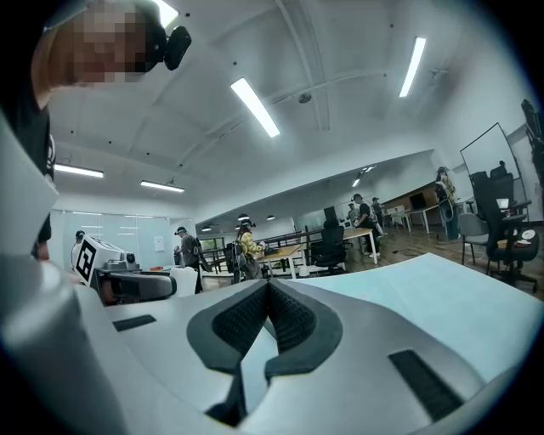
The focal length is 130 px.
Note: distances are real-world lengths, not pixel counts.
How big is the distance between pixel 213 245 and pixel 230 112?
194.27 inches

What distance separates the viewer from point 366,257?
266.6 centimetres

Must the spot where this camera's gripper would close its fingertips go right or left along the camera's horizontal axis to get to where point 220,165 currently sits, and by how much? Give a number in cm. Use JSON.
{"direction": "left", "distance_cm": 164.0}

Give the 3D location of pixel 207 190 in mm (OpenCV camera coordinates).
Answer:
(-2363, -909, 4468)

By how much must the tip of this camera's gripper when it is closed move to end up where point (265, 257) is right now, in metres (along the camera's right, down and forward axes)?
(-0.096, 0.735, 2.184)

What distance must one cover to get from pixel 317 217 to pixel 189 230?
478.2 centimetres

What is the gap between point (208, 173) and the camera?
13.496ft

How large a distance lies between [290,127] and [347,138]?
1463 mm

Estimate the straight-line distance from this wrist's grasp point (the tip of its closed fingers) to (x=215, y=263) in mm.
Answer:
5164

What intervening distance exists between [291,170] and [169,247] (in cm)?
438.1

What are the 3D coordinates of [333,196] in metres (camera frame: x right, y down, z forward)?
(2.558, -0.755, 4.934)

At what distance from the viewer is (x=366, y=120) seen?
2.402 meters

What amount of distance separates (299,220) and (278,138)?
2949 mm

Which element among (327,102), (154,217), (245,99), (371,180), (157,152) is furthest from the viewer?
(371,180)

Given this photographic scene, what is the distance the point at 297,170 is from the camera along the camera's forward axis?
124.32 inches

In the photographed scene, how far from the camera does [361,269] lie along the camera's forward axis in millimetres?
2126

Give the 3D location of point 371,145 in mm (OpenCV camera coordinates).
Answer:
(2400, -1671, 2406)

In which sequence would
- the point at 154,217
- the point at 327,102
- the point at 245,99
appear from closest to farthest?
the point at 245,99
the point at 327,102
the point at 154,217

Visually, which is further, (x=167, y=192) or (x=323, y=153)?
(x=167, y=192)

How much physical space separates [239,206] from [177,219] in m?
2.413

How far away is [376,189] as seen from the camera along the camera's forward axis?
4.531 m

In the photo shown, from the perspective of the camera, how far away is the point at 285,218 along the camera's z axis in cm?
483.8

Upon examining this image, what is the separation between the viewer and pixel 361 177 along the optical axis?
4.779m

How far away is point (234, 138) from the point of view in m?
2.981

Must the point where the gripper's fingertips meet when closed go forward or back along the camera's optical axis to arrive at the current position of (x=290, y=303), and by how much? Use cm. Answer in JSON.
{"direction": "back", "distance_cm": 2.7}

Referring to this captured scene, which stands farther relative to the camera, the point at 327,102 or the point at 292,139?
the point at 292,139
